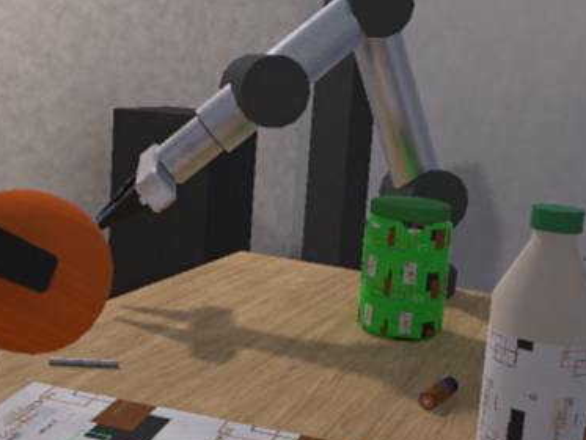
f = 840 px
| direct distance the jar at (404, 267)–the battery at (439, 393) (centimetres) | 17 |
| the bottle at (539, 376) distance from viewpoint (centimetres) | 52 |
| line length the bottle at (539, 376) to the spot at (172, 161) (centimetres) | 48 |
| the spot at (172, 161) camera distance (centimetres) | 88 |
| farther from viewpoint the battery at (439, 393) vs the jar at (404, 267) | jar |
| the spot at (376, 52)/the spot at (250, 343) farther from lens | spot at (376, 52) |
| deeper of the spot at (412, 206) and the spot at (247, 258) | spot at (247, 258) |
